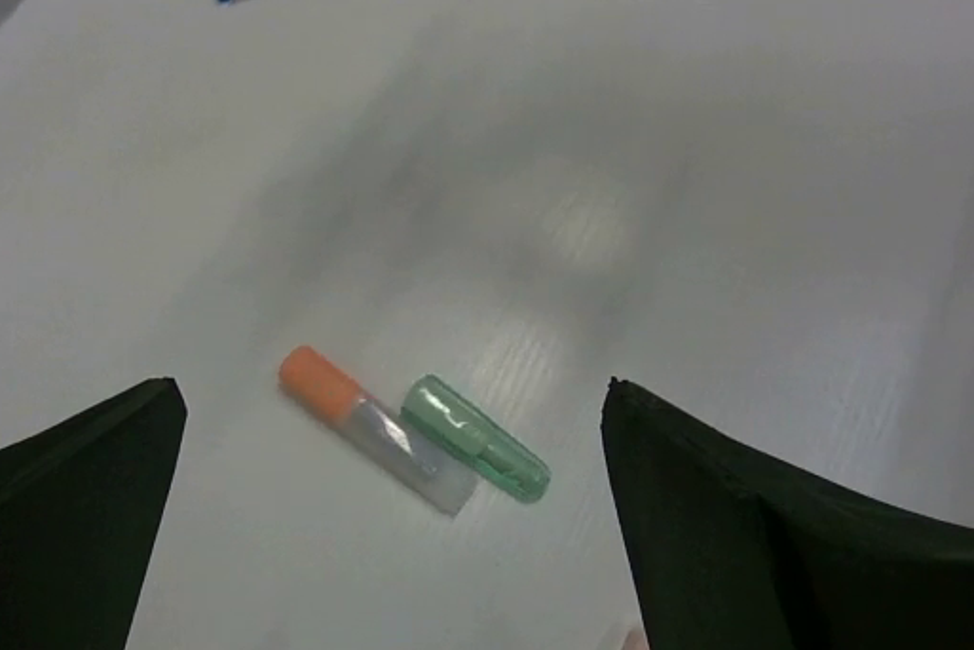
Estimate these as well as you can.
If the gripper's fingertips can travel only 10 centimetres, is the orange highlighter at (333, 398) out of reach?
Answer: Yes
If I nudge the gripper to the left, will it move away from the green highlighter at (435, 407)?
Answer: Yes
